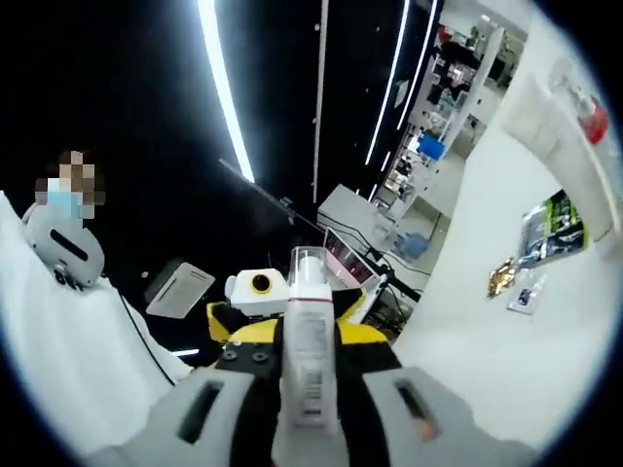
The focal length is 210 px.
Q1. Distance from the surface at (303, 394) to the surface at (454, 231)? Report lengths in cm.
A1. 71.7 cm

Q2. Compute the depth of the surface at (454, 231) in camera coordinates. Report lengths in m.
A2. 0.579 m

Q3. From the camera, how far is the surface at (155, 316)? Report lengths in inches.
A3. 87.7 in

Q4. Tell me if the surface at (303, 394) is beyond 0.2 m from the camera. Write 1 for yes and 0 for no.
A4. 0

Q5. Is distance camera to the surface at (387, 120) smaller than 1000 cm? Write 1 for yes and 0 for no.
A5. 1

